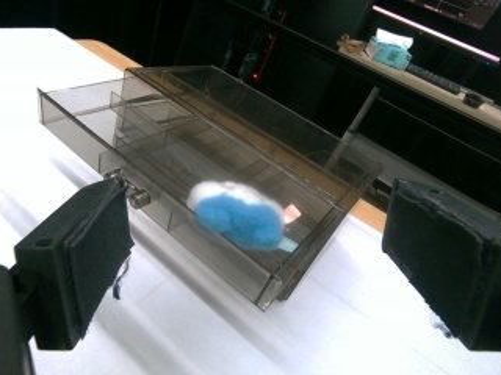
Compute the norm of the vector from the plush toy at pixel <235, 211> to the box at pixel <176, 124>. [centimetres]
12.8 centimetres.

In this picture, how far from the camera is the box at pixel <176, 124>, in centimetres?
29.3 centimetres.

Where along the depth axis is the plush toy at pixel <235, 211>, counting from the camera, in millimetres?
196 millimetres.

